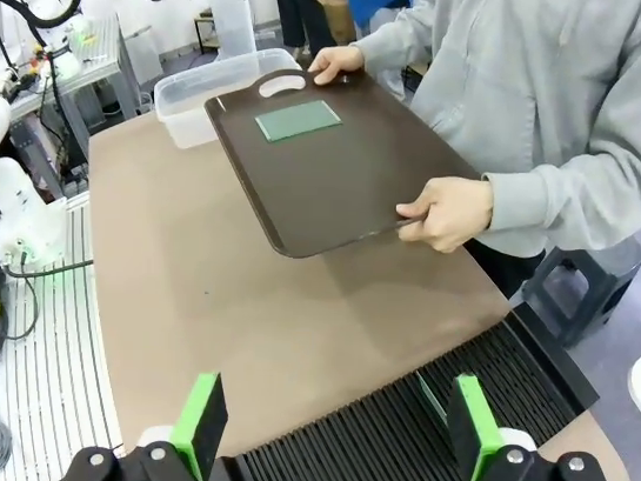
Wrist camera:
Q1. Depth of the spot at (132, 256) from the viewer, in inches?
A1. about 27.5 inches

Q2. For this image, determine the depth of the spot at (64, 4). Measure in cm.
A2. about 189.1 centimeters

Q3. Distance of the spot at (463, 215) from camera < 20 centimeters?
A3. no

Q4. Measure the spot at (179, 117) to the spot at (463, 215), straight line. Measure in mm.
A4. about 609 millimeters

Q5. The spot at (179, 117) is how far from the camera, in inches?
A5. about 31.5 inches

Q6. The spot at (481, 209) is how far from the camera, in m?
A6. about 0.452 meters

